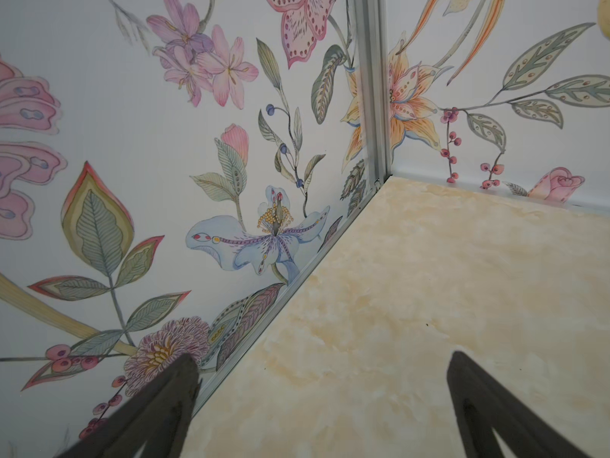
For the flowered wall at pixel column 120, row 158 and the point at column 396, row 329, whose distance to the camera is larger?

point at column 396, row 329

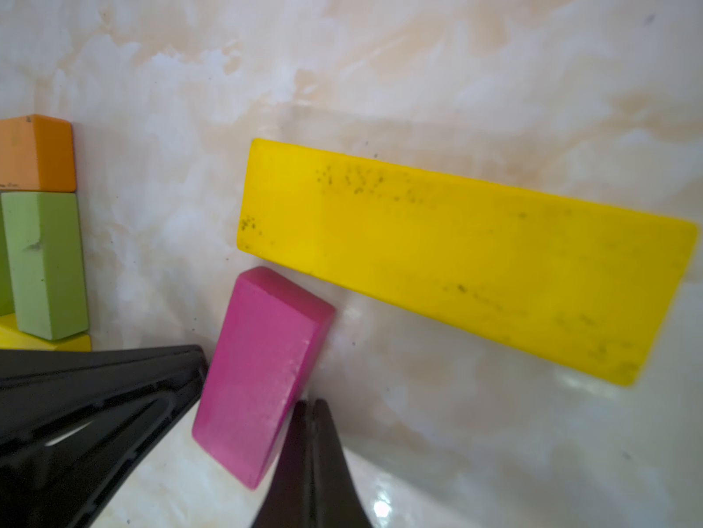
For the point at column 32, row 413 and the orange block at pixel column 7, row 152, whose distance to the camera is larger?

orange block at pixel column 7, row 152

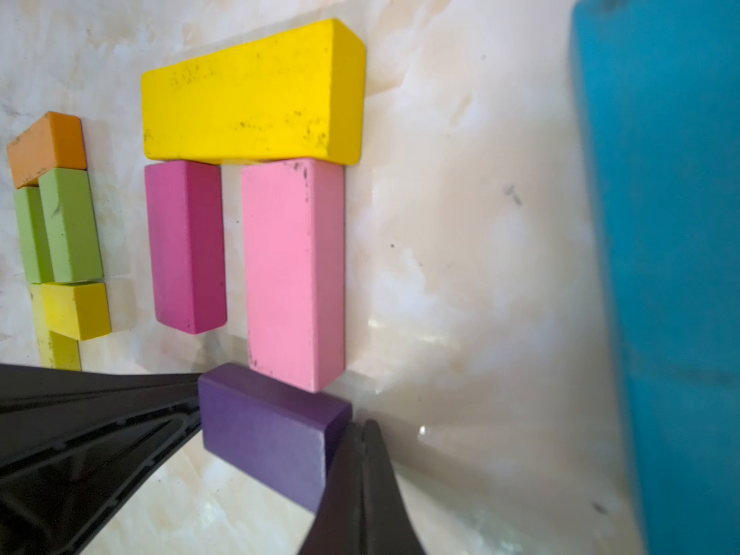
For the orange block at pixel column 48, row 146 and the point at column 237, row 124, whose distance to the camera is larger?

orange block at pixel column 48, row 146

